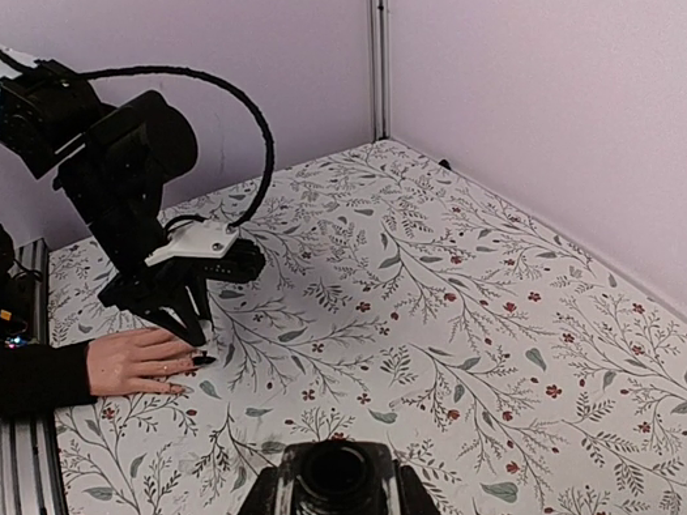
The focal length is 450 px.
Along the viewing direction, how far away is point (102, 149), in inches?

11.7 in

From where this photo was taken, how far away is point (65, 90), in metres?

0.302 m

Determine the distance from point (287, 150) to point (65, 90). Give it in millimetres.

587 mm

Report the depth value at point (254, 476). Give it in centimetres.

35.4 cm

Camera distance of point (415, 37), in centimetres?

75.8 cm

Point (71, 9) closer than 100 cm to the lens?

yes

